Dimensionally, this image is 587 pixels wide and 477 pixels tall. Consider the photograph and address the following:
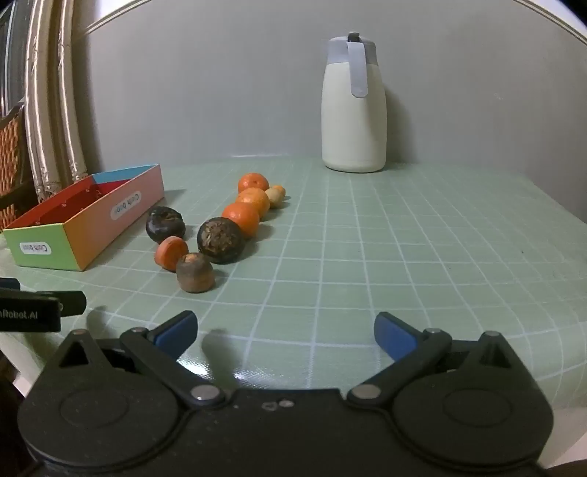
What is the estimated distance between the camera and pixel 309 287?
21.4 cm

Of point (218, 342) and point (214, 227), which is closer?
point (218, 342)

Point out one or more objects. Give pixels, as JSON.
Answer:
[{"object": "oranges", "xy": [253, 200]}]

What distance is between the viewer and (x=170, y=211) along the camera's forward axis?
11.86 inches

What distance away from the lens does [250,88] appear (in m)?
0.58

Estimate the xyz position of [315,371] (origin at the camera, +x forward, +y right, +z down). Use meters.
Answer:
(0.142, 0.016, 0.068)

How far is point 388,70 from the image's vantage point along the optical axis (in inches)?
19.56

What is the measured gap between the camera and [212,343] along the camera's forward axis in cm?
16.3

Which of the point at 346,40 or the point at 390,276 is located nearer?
the point at 390,276

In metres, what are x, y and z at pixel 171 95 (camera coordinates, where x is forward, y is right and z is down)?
(0.612, -0.314, -0.420)

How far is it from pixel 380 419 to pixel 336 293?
0.16 m

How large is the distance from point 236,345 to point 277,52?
0.64m

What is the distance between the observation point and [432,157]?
1.883 feet

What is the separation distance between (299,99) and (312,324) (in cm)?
56.5

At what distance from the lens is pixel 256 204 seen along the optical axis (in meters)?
0.31

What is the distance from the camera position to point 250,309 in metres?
0.19

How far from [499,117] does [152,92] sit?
936mm

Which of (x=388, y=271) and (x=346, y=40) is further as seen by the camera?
(x=346, y=40)
